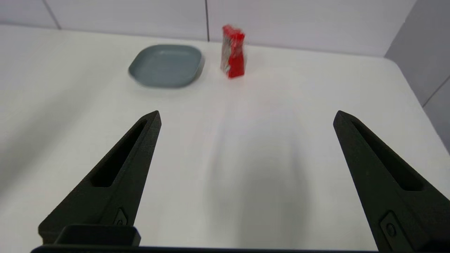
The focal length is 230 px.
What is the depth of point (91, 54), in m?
0.525
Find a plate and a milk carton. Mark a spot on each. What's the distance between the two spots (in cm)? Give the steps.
Plate: at (165, 65), depth: about 48.1 cm
Milk carton: at (232, 50), depth: about 39.7 cm
Gap across the image: about 14.0 cm
Depth gap = 48.1 - 39.7 = 8.4 cm
Straight-line distance = sqrt(gap across the image^2 + depth gap^2) = sqrt(14.0^2 + 8.4^2) = 16.3 cm
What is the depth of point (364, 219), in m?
0.254
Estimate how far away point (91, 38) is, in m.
0.587
